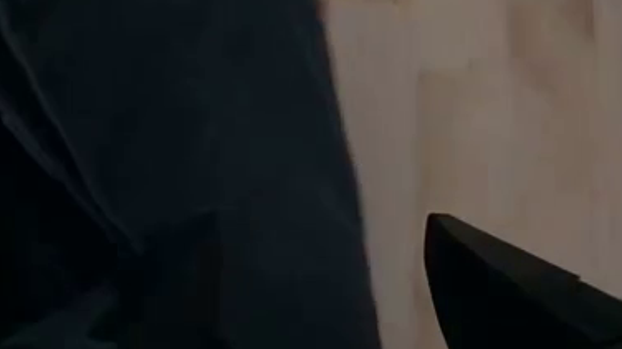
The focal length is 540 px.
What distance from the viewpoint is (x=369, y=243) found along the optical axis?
0.781 feet

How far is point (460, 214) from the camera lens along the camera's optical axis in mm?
246

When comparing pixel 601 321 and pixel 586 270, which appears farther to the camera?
pixel 586 270

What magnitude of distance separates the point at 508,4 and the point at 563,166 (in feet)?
0.284

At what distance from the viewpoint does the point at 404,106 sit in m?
0.255

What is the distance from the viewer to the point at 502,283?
7.9 centimetres

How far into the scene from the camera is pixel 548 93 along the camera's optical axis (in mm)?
266

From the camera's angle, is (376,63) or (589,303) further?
(376,63)

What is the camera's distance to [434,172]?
250 mm

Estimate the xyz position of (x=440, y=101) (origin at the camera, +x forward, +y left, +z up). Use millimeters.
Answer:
(258, -61, 35)

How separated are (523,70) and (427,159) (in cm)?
7.0

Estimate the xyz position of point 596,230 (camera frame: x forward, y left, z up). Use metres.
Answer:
(0.253, -0.130, -0.026)

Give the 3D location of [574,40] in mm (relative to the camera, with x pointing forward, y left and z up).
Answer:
(275, -133, 68)

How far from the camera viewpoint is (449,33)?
267 millimetres

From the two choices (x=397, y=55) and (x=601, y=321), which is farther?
(x=397, y=55)

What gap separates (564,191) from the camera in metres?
0.255

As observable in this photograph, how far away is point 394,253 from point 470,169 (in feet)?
0.177

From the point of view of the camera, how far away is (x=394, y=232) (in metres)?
0.241

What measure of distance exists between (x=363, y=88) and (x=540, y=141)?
88mm

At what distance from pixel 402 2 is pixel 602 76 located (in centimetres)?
10.6

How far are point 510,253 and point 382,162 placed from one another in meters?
0.162
